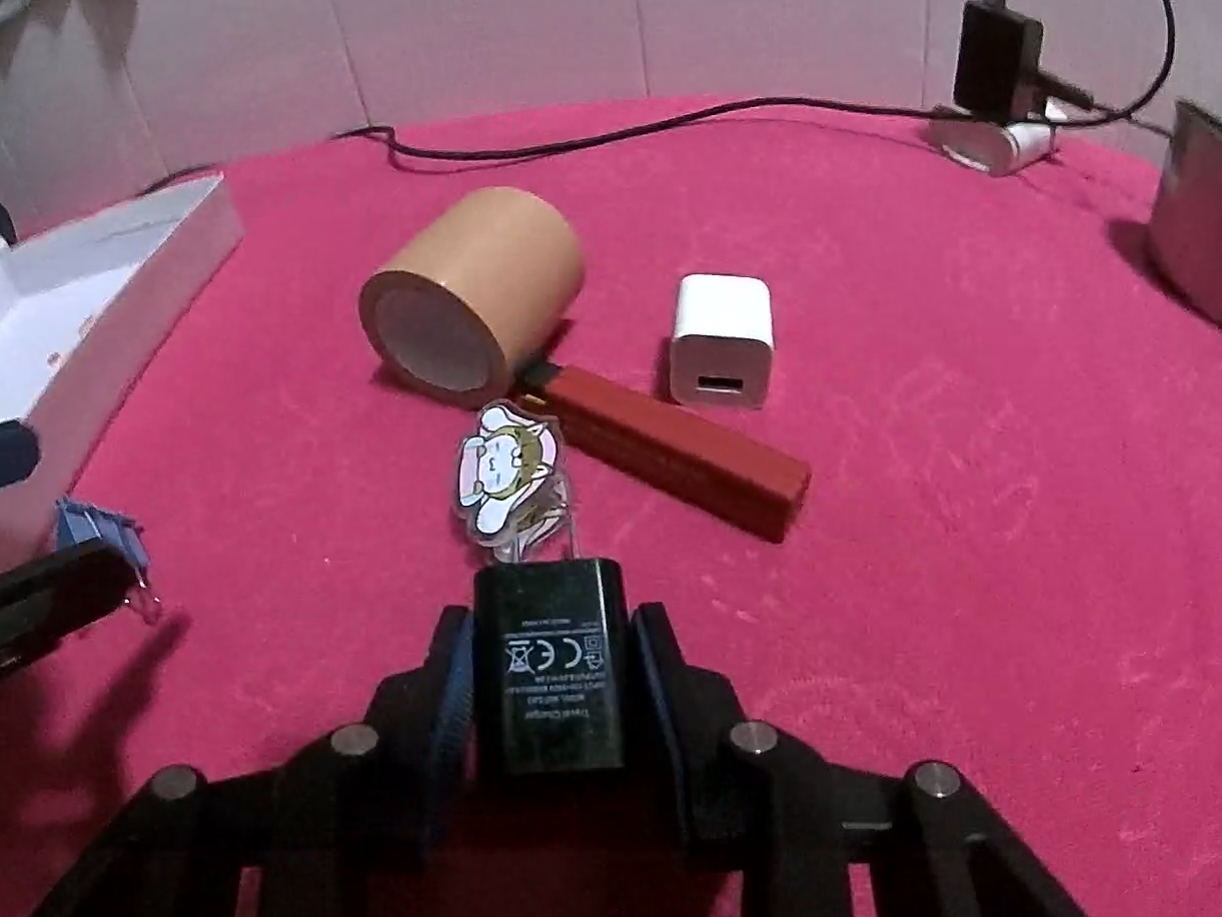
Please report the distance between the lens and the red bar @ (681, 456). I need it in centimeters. That's 14.0 centimeters.
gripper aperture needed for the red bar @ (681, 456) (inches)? That'd be about 0.8 inches.
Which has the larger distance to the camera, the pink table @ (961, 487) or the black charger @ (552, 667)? The pink table sits farther back.
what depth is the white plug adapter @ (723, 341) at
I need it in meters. It's roughly 0.150 meters from the lens.
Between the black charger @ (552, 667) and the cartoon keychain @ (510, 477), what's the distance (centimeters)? It comes to 4.9 centimeters.
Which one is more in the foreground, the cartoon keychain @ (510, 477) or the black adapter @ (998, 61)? That would be the cartoon keychain.
